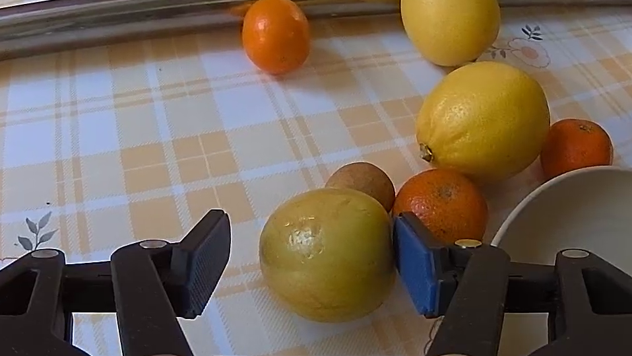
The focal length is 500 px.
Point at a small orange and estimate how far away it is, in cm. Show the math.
Position in the image: (276, 35)
Endpoints: (240, 41), (310, 29)
Span in pixels = √((310 − 240)² + (41 − 29)²) = 71 px
Physical span ≈ 3.5 cm
Distance = focal length × physical span ÷ span in pixels = 500 × 3.5 ÷ 71 = 24.6 cm
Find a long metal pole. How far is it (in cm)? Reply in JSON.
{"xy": [107, 28], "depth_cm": 24.4}
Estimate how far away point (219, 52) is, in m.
0.262
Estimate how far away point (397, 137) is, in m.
0.237
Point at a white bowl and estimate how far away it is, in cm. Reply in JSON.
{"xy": [595, 205], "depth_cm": 19.9}
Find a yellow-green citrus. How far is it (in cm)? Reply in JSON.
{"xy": [325, 253], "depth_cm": 14.0}
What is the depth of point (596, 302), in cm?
7.8
